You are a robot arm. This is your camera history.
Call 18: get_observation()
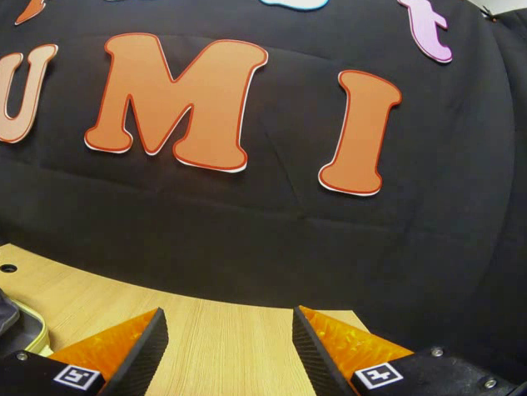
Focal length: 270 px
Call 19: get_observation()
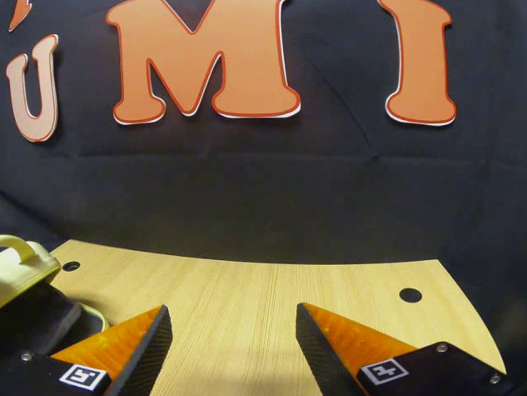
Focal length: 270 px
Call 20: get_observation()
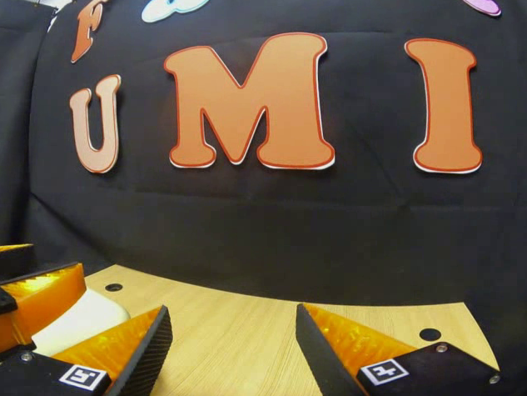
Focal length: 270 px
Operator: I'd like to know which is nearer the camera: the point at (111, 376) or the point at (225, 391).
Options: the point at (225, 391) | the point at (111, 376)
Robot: the point at (111, 376)
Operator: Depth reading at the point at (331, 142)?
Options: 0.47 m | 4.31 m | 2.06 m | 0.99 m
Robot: 0.47 m
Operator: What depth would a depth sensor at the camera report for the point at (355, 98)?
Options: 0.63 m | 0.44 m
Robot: 0.44 m
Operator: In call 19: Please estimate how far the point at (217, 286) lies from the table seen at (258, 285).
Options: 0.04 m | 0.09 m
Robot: 0.09 m
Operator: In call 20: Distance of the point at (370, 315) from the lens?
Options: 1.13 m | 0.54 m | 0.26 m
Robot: 0.54 m
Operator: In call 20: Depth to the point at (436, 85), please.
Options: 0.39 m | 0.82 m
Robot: 0.39 m
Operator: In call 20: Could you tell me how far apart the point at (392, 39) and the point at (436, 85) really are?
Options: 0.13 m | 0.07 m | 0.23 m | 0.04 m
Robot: 0.13 m
